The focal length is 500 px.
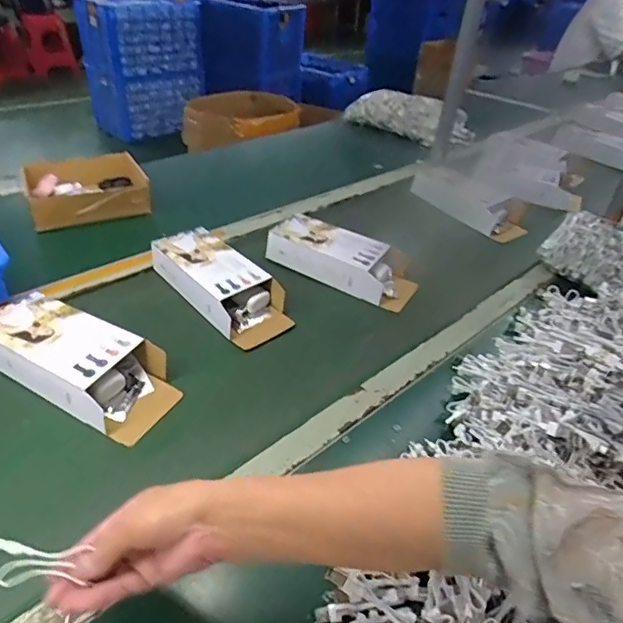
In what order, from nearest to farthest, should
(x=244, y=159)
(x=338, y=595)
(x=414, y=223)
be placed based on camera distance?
1. (x=338, y=595)
2. (x=414, y=223)
3. (x=244, y=159)

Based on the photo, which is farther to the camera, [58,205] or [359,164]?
[359,164]

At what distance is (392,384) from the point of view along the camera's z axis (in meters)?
0.654

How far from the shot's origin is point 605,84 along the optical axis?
205.5 centimetres

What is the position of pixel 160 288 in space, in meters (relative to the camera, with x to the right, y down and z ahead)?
(-0.252, -0.038, 0.832)

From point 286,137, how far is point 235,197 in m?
0.207

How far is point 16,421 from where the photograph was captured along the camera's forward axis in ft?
1.894

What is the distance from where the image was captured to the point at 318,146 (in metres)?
1.356

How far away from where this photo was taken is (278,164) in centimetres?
131.1

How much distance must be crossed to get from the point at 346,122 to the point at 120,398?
47.25 inches

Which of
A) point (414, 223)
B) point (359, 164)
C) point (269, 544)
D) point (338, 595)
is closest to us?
point (269, 544)

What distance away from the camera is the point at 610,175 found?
1242 mm

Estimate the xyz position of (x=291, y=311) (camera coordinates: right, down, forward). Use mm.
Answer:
(-35, 1, 861)

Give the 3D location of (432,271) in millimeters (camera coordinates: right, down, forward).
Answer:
(281, -91, 1151)

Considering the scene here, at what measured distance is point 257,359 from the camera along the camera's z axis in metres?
0.875

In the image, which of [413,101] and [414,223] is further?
[413,101]

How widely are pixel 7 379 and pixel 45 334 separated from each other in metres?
0.075

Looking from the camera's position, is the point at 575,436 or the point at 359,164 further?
the point at 359,164

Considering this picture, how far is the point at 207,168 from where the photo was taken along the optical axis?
1.255 metres

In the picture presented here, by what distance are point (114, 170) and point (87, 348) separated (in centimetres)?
55.8

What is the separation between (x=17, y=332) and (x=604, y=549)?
2.052ft

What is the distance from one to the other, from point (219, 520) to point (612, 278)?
0.724m

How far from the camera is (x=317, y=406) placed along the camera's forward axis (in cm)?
87.9
